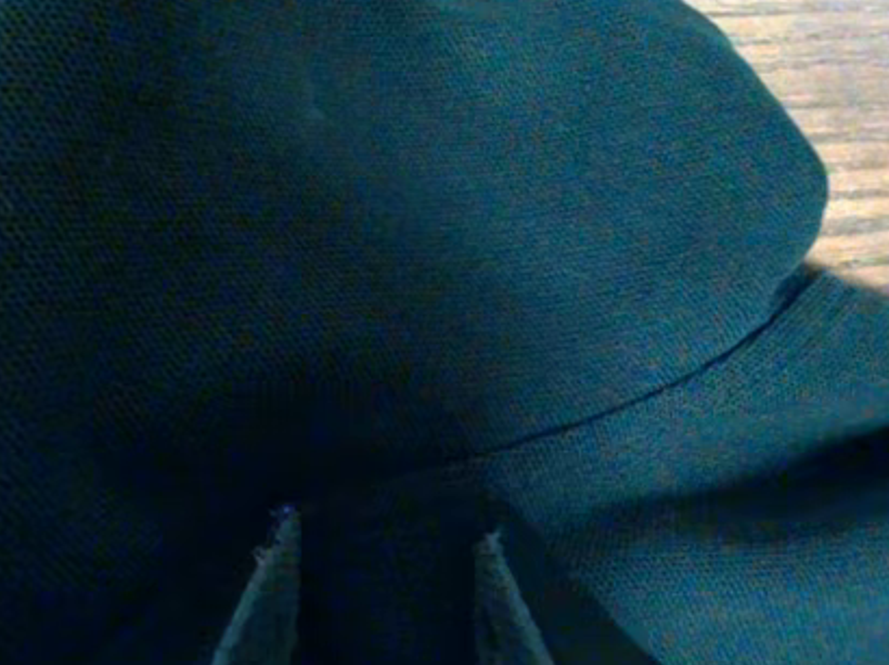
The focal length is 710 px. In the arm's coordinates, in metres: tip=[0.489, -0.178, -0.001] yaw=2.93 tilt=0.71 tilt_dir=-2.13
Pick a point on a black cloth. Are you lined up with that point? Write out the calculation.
Black cloth: pixel (358, 187)
Spot straight below the gripper: (356, 531)
Error right in the picture ≈ -0.003 m
Error up in the picture ≈ 0.051 m
Picture right, in the arm's axes = (cos(yaw), sin(yaw)) = (cos(2.93), sin(2.93)) = (-0.978, 0.210)
Picture up, in the arm's axes = (-sin(yaw), cos(yaw)) = (-0.210, -0.978)
Move = error right · picture right + error up · picture up = -0.003 · (-0.978, 0.210) + 0.051 · (-0.210, -0.978) = (-0.008, -0.051) m
Goal = tip + move = (0.489, -0.178) + (-0.008, -0.051) = (0.481, -0.229) m
Length of the move = √((-0.008)² + (-0.051)²) = 0.052 m
Lined up (within 0.02 m)? 0.052 ≥ 0.02, so no
